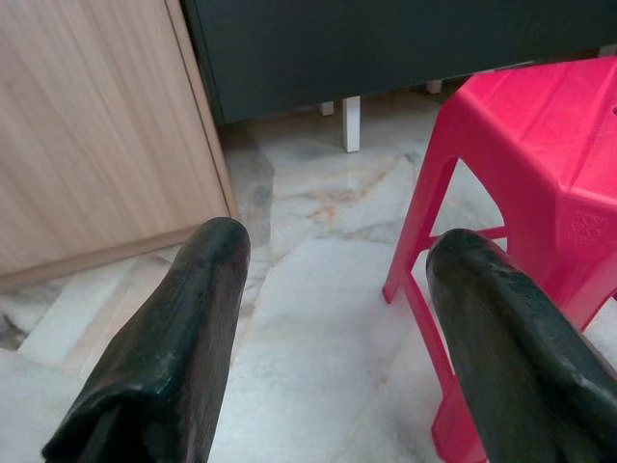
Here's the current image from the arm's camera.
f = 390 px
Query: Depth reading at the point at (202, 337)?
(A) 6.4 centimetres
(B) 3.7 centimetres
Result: A
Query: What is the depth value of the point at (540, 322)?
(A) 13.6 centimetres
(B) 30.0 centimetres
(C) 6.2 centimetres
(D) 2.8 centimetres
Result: C
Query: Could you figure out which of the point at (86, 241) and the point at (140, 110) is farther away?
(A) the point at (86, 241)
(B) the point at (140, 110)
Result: A
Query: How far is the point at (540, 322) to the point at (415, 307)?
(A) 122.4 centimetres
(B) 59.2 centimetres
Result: B
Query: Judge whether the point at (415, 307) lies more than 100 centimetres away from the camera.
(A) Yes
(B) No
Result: B
